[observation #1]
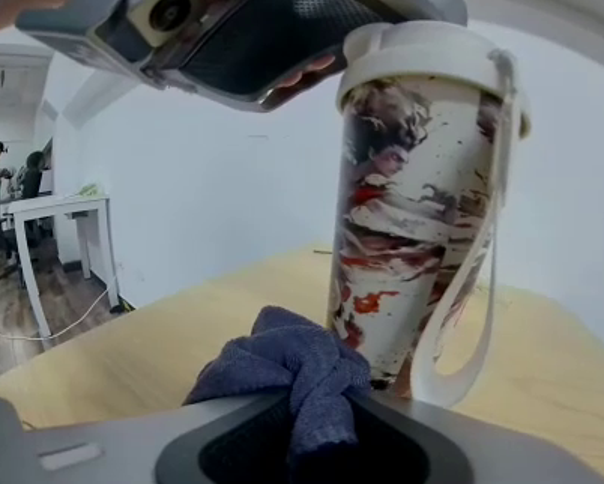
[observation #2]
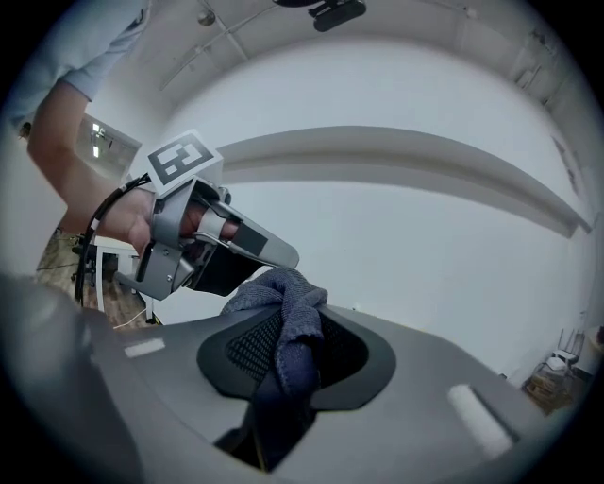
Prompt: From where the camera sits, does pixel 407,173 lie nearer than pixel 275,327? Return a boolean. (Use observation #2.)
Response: False

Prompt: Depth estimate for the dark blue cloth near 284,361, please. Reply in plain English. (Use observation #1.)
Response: Close to 0.095m.

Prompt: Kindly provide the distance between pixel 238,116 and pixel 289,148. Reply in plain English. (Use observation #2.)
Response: Somewhere around 0.459m.

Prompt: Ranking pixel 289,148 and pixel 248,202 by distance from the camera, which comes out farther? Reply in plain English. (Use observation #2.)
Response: Pixel 248,202, I'd say.

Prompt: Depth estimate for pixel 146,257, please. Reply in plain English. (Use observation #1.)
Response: Around 1.076m.

